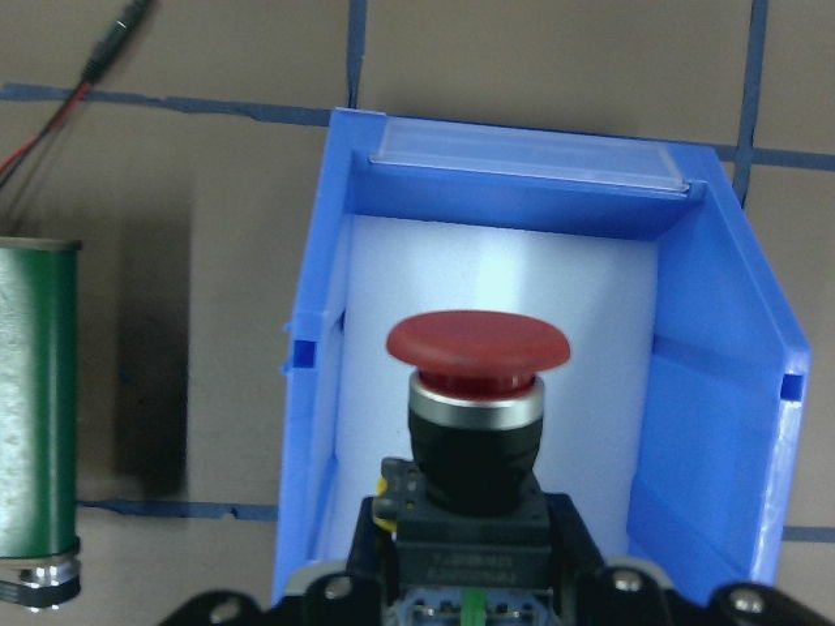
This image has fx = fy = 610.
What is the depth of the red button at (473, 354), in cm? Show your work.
Actual size ≈ 4.1 cm
Edge pixels: (393, 354), (569, 354)
Size in the image = 569 − 393 = 176 px
Distance = focal length × actual size / size in the image = 610 × 4.1 / 176 = 14.2 cm
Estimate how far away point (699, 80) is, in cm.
35.8
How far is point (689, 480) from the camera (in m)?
0.297
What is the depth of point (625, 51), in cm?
35.4
